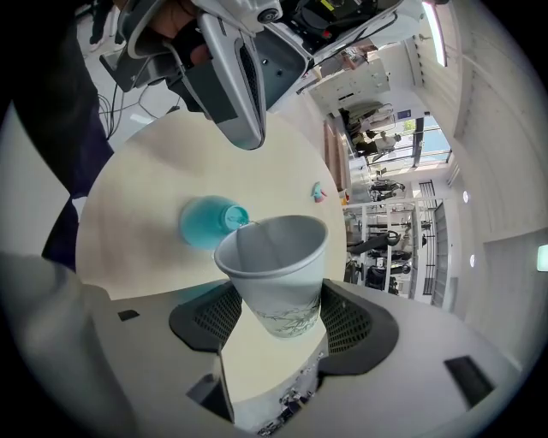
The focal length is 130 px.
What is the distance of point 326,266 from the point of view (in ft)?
1.807

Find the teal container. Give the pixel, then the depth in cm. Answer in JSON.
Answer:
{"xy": [201, 225], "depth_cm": 16.3}

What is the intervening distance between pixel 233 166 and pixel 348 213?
2.424 metres

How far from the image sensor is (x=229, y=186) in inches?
10.20

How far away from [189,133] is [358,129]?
483.6 cm

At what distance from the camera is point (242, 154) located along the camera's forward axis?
0.285 m

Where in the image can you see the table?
(140, 184)

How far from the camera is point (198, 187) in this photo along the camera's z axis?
0.696 ft

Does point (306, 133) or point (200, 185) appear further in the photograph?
point (306, 133)

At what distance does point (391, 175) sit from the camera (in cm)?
503.6

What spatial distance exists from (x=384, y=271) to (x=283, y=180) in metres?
2.811

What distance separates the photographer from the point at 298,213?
421 mm

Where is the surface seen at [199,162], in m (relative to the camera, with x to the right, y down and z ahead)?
(-0.152, -0.107, 0.215)

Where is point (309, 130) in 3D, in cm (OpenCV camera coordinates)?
(61.0, -177.3, 227.1)

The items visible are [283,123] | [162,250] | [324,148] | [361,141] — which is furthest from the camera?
[361,141]

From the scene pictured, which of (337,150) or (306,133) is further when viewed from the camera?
(337,150)

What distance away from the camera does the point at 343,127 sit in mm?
3190

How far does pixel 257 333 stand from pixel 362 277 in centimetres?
180.3

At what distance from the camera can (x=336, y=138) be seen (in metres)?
2.844
